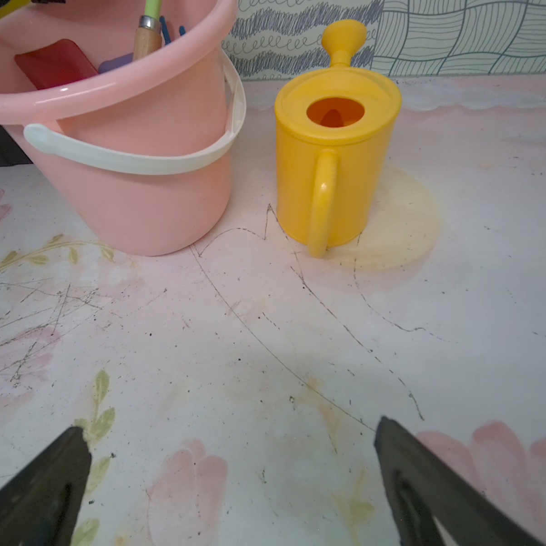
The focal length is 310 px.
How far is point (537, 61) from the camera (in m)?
0.433
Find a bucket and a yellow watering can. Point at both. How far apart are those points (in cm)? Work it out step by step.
Bucket: pixel (128, 137), depth ≈ 20.1 cm
Yellow watering can: pixel (337, 107), depth ≈ 24.4 cm
Gap across the image ≈ 15.8 cm
Depth gap = 24.4 - 20.1 = 4.3 cm
Distance = √(gap across the image² + depth gap²) = √(15.8² + 4.3²) = 16.4 cm
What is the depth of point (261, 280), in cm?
29.9
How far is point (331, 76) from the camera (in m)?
0.247
